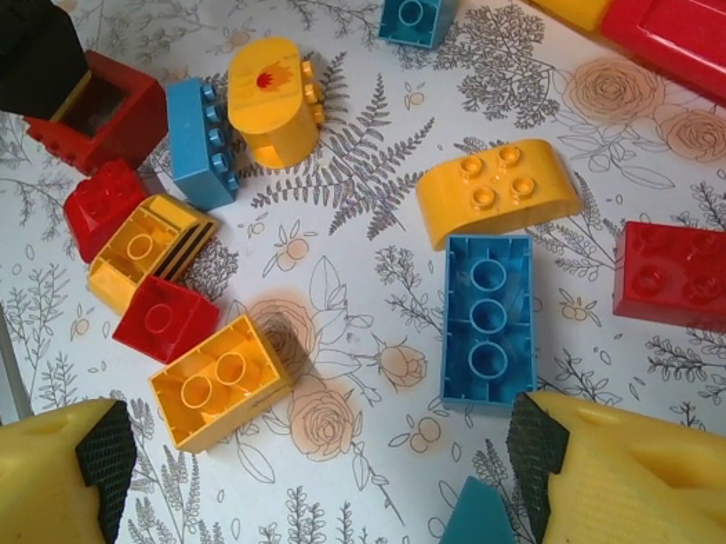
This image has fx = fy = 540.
1. Express, in the camera's frame, the shift needed to bring the yellow round brick at (x=267, y=100) to the location of the yellow two-by-two brick at (x=217, y=384): left/right, up/down, forward/back.
left: 1.5cm / down: 12.3cm / back: 4.9cm
2. As seen in the picture, which way should the gripper move horizontally to make room between itself and the small red brick at (x=106, y=200)?
right
3. With the yellow two-by-two brick at (x=217, y=384) as the reference, is the small teal brick at (x=410, y=13) down or up on screen?
up
